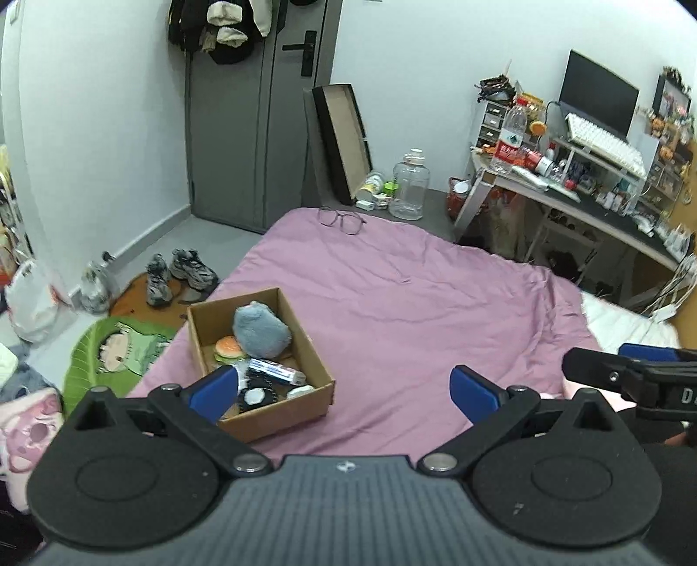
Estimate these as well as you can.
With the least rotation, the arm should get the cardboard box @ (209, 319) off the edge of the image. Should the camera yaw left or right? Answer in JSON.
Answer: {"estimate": "right"}
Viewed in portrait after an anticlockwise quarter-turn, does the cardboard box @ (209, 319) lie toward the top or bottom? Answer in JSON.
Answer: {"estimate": "bottom"}
